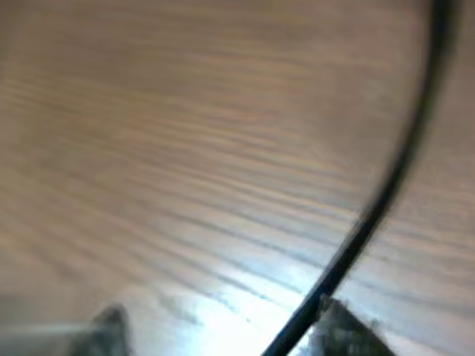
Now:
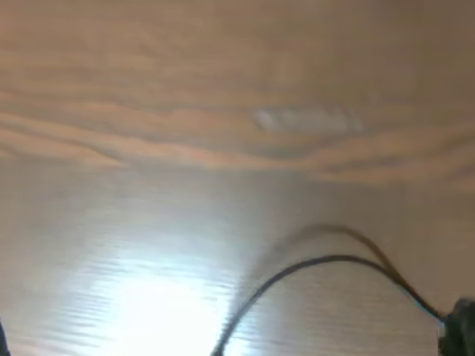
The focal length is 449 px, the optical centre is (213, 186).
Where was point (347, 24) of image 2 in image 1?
out of view
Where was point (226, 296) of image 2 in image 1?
out of view
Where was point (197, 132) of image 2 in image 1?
out of view
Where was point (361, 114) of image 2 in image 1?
out of view
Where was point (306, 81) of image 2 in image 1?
out of view
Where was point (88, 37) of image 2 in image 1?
out of view
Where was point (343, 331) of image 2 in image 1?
out of view
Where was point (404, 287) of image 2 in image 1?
out of view
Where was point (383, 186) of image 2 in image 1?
out of view
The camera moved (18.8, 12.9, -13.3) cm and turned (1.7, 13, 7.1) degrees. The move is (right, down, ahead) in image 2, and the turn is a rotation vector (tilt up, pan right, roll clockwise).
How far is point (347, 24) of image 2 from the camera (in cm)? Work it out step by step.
In image 1: out of view, so can't triangulate
Depth by eye ≈ 32.7 cm
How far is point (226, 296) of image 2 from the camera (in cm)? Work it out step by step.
In image 1: out of view, so can't triangulate
Depth by eye ≈ 36.5 cm
